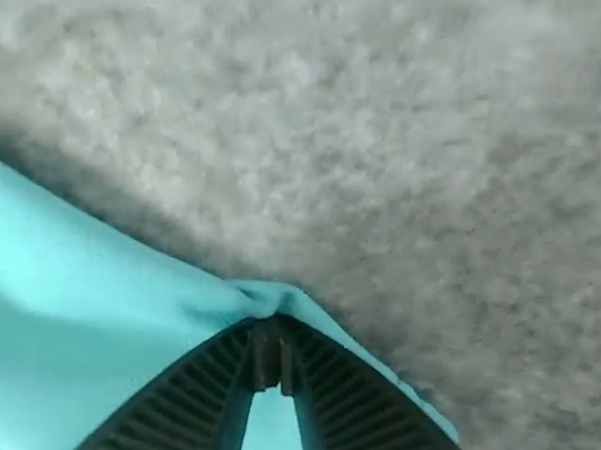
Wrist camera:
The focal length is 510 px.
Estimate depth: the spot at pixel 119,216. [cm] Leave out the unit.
10.5
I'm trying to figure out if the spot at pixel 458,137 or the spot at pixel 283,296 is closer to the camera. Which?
spot at pixel 458,137
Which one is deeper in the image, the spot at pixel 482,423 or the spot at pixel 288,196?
spot at pixel 482,423
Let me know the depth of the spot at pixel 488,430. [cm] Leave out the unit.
12.3
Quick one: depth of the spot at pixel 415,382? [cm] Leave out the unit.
11.8
